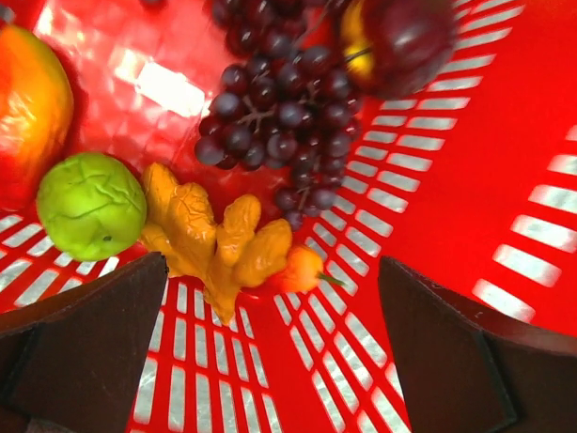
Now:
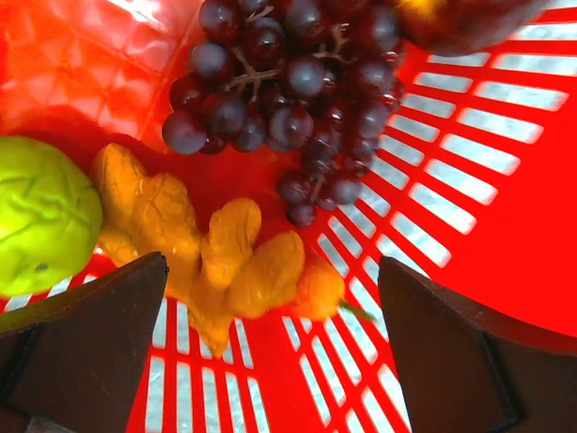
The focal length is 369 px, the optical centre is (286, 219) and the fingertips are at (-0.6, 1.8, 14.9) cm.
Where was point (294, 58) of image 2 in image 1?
[283, 102]
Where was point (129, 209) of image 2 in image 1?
[166, 207]
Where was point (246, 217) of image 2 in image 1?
[250, 207]
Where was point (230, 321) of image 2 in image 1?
[236, 294]
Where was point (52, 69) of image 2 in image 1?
[119, 112]
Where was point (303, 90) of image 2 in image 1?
[289, 122]
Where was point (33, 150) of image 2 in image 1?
[108, 160]
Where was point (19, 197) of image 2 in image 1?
[100, 186]
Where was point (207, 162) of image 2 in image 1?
[223, 177]
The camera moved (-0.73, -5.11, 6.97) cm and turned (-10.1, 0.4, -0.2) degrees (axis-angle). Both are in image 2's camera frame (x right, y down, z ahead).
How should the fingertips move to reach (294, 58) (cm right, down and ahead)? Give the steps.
Match in image 1: (283, 102)
Lens distortion: small
With the camera's turn undone = (283, 102) rotated by (10.1, -0.4, 0.2) degrees = (281, 25)
Shift in y = 25 - 58 = -33 px
Pixels from centre = 25 - 219 = -194 px
Depth = (focal length * move down - pixels from centre * move ahead) / shift = (369 * (-5.11) - (-194) * 6.97) / (-33) = (-1885.59 - (-1352.18)) / (-33) = -533.41 / (-33) = 16.2 cm
Right of the camera = (x - centre x) * depth / focal length = (294 - 286) * 16.2 / 369 = 0.4 cm
Down from the camera = (y - centre y) * depth / focal length = (58 - 219) * 16.2 / 369 = -7.1 cm
From the fingertips = (right, down, depth) - fingertips = (0.4, -7.1, 16.2) - (-0.6, 1.8, 14.9) = (1.0, -8.9, 1.3) cm
Is that point where the fingertips would close? no
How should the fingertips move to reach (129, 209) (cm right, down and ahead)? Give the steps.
Match in image 1: (166, 207)
Lens distortion: small
With the camera's turn undone = (166, 207) rotated by (10.1, -0.4, 0.2) degrees = (161, 140)
Shift in y = 140 - 209 = -69 px
Pixels from centre = 140 - 219 = -79 px
Depth = (focal length * move down - pixels from centre * move ahead) / shift = (369 * (-5.11) - (-79) * 6.97) / (-69) = (-1885.59 - (-550.63)) / (-69) = -1334.96 / (-69) = 19.3 cm
Right of the camera = (x - centre x) * depth / focal length = (129 - 286) * 19.3 / 369 = -8.2 cm
Down from the camera = (y - centre y) * depth / focal length = (209 - 219) * 19.3 / 369 = -0.5 cm
From the fingertips = (right, down, depth) - fingertips = (-8.2, -0.5, 19.3) - (-0.6, 1.8, 14.9) = (-7.6, -2.3, 4.4) cm
Is that point where the fingertips would close? no
